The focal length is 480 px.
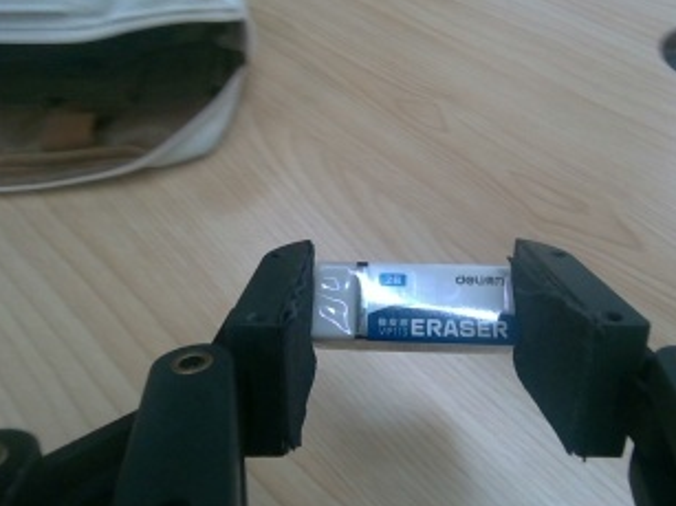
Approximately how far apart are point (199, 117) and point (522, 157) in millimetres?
149

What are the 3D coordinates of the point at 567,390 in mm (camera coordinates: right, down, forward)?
(36, 22, 73)

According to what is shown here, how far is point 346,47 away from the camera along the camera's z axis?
0.867 ft

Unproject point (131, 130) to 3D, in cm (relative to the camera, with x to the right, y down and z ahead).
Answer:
(-9.8, -5.8, 23.3)

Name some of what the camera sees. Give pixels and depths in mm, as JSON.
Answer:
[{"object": "white eraser", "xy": [417, 311], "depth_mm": 88}]

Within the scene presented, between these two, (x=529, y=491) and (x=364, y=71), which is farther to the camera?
(x=364, y=71)

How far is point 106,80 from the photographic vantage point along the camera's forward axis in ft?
0.807

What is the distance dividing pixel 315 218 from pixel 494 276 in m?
0.125

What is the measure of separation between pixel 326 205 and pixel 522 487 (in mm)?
131

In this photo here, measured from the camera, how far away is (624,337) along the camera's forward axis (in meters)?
0.065

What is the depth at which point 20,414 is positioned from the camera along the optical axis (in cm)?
17.9

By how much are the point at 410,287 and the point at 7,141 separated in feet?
0.784

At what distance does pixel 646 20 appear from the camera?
25.4cm

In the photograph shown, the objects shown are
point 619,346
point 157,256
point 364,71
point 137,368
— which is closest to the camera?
point 619,346

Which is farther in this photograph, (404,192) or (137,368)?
(404,192)

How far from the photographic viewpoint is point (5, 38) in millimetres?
189

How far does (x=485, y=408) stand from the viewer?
16.1cm

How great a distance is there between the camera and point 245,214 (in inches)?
8.40
